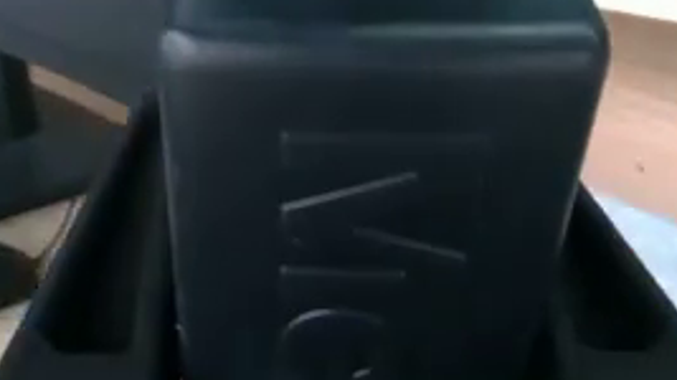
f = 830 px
Q1. How far does the camera sit from the spot at (232, 325)?
A. 8 cm
B. 4 cm
C. 17 cm
D. 36 cm
A1. A

Q2. From where this photo was taken, how far away is the spot at (373, 305)?
A. 8 cm
B. 17 cm
A2. A

Q3. the depth at the spot at (450, 300)?
A. 8 cm
B. 6 cm
A3. A

Q4. Is the gap between the camera and the spot at (389, 188) smaller than 14 cm?
A. Yes
B. No
A4. A

Q5. From the camera, how far is the spot at (358, 285)?
A. 8 cm
B. 43 cm
C. 24 cm
D. 14 cm
A5. A

Q6. The spot at (295, 264) and the spot at (389, 188): distance? Roughly is fine.
A6. 1 cm

Q7. The spot at (295, 264) — depth?
A. 8 cm
B. 16 cm
A7. A

Q8. What's the straight distance from the spot at (373, 305) over to the spot at (292, 231)? Roughly is fine.
A8. 1 cm

